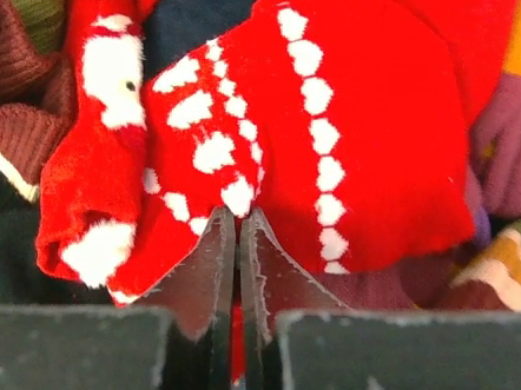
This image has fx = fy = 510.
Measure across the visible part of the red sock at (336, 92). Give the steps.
Actual span ~ 9.9 cm
Opposite edges: (175, 63), (474, 117)
Apparent span = sqrt((474 - 175)**2 + (117 - 63)**2) = 304 px
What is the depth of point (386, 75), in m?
0.142
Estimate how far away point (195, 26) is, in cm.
16.4
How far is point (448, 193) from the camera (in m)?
0.148
